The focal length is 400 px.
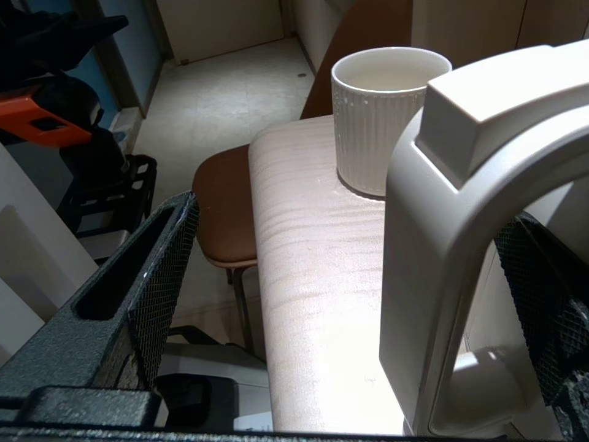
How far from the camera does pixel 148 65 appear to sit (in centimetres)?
310.5

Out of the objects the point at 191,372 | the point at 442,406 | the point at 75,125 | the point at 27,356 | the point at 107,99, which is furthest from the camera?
the point at 107,99

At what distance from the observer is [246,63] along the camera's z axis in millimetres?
3361

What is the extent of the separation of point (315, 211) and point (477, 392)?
236mm

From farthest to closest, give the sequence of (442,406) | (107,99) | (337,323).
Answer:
(107,99) > (337,323) > (442,406)

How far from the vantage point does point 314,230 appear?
34.5 centimetres

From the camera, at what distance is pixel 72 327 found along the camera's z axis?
2.99 inches

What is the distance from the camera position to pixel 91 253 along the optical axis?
1.881 feet

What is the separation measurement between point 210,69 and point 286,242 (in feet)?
11.106

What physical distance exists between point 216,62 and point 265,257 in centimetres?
355.5

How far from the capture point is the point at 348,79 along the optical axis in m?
0.357

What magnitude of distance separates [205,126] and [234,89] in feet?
1.904

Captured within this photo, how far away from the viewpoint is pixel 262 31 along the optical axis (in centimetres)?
366.5

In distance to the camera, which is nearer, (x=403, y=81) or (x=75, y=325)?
(x=75, y=325)

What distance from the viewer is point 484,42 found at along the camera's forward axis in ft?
1.521

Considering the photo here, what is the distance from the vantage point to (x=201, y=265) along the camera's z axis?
150.6 centimetres

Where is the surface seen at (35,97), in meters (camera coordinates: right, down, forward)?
(-0.378, -0.180, 0.593)

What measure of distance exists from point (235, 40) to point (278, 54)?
518 millimetres

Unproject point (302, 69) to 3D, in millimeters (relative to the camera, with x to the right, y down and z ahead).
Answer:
(75, -1171, 3042)

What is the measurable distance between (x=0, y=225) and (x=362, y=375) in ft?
1.170

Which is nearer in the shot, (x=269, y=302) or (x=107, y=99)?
(x=269, y=302)

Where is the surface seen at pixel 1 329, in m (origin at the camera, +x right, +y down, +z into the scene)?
(-0.237, 0.088, 0.329)

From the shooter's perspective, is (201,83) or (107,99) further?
(201,83)
